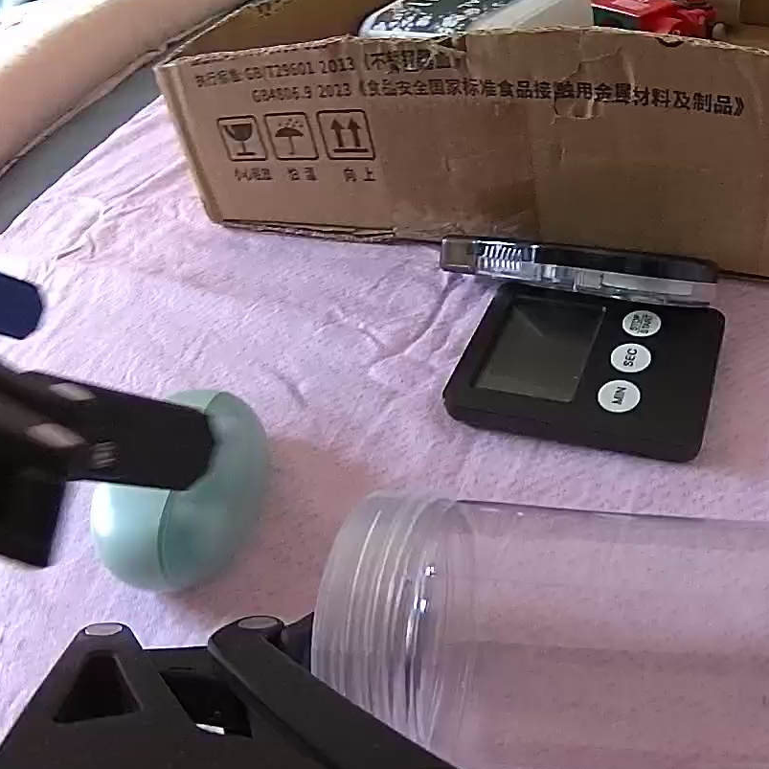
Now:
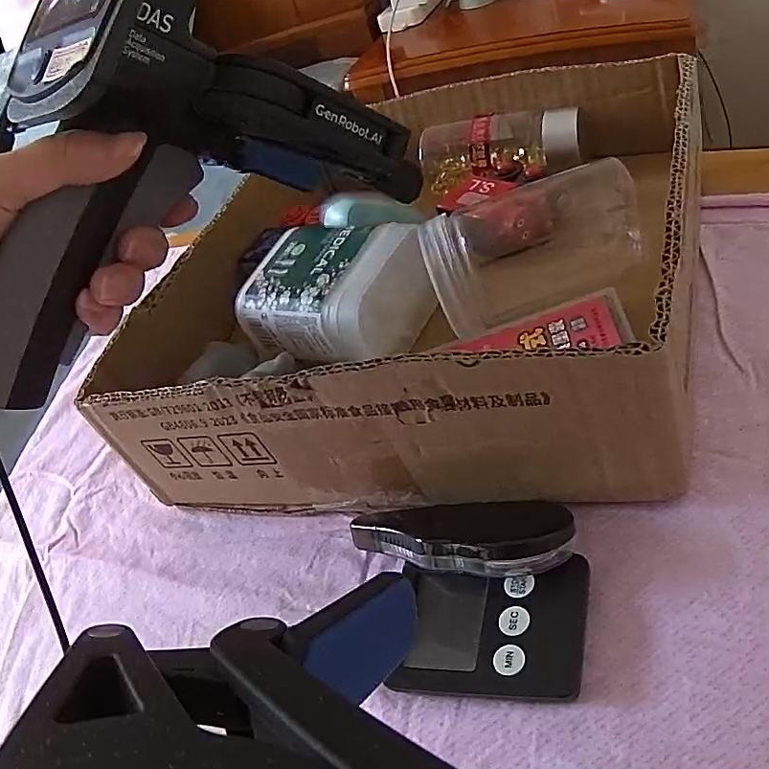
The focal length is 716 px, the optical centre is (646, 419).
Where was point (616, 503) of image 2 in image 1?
[756, 277]
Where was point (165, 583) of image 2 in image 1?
[187, 291]
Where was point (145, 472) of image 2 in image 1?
[203, 169]
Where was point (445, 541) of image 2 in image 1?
[571, 247]
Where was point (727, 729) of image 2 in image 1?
out of view
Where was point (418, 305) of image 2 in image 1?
hidden
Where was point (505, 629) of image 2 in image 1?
[618, 365]
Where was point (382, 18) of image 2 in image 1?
out of view
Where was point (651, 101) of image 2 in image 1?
out of view
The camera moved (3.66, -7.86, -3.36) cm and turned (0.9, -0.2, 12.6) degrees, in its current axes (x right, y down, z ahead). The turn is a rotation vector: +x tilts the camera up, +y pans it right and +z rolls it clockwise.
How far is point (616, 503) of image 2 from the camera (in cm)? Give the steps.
In image 1: (756, 277)
Lens distortion: small
Without the rotation = (756, 277) rotated by (-0.9, 0.2, -12.6) degrees = (726, 268)
Disparity in y = 268 − 503 = -235 px
Pixels from centre = 268 − 419 = -151 px
Depth = (focal length × move down − pixels from centre × move ahead) / disparity = (716 × (-7.86) − (-151) × (-3.36)) / (-235) = (-5627.76 − 507.36) / (-235) = -6135.12 / (-235) = 26.1 cm
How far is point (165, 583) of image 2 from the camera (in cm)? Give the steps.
In image 1: (187, 291)
Lens distortion: too large to triangulate
Depth by eye ≈ 25.8 cm
